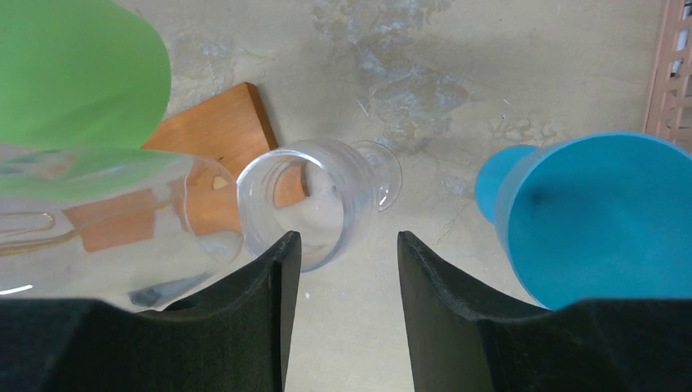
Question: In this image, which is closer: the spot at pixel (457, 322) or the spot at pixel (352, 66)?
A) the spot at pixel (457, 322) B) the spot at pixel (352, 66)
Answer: A) the spot at pixel (457, 322)

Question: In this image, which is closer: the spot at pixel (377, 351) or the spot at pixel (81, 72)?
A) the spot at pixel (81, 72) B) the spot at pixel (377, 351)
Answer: A) the spot at pixel (81, 72)

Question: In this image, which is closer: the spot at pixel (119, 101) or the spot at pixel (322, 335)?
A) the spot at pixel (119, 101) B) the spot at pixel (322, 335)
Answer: A) the spot at pixel (119, 101)

